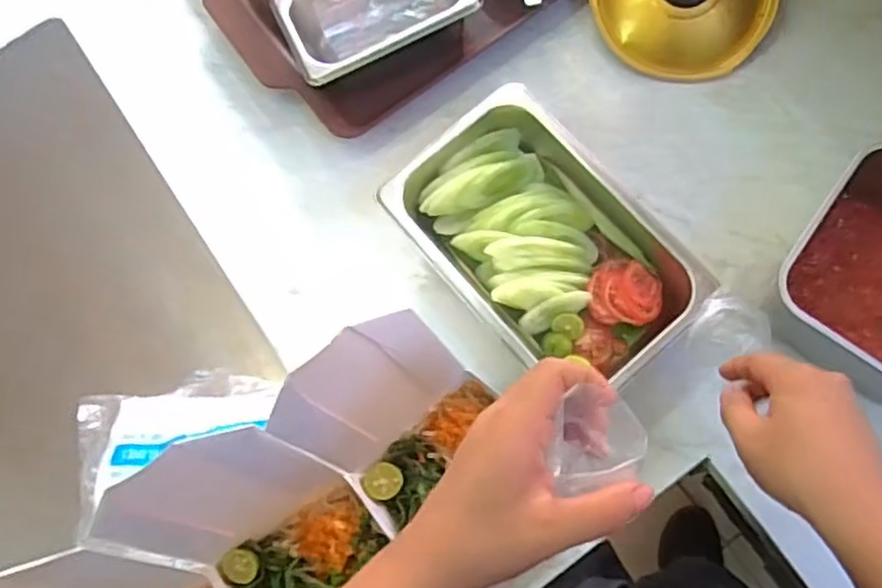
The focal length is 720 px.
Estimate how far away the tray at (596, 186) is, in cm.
61.2
